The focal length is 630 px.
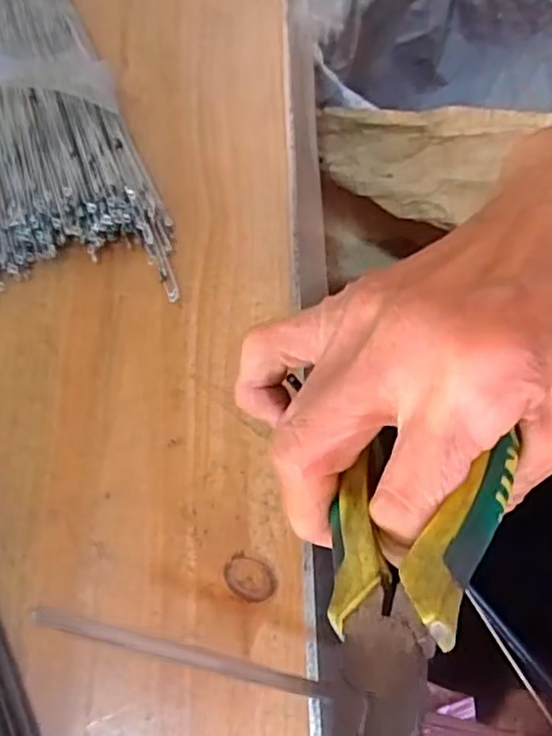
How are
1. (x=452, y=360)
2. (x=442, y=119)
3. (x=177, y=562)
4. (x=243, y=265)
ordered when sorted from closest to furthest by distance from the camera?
1. (x=452, y=360)
2. (x=177, y=562)
3. (x=243, y=265)
4. (x=442, y=119)

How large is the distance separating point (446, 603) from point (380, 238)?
1.431 ft

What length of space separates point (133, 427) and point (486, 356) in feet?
0.495

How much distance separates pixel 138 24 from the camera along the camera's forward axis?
360 mm

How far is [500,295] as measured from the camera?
0.170 m

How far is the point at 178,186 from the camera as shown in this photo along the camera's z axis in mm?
311

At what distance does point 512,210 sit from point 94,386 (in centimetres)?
16.8

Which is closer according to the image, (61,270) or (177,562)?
(177,562)

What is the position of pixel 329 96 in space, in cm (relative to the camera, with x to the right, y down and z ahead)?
(3.1, -16.4, 44.3)

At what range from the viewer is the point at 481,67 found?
0.713 m

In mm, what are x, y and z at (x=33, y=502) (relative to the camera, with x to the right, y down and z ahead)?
(-98, 55, 241)

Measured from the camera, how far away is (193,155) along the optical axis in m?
0.323

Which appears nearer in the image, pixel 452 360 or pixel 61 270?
pixel 452 360

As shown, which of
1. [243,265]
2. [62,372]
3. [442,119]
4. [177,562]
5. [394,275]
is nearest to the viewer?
[394,275]

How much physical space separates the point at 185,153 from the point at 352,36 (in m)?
0.346

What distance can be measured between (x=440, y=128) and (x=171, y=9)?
16.3cm

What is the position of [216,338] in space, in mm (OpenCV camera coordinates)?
(-27, -10, 279)

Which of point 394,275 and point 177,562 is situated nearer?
point 394,275

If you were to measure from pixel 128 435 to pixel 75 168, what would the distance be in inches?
4.83

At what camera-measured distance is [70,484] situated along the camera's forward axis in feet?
0.806

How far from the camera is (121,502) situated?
0.244 metres

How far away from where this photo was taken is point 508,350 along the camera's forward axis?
0.530 ft

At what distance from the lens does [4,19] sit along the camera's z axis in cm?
32.8
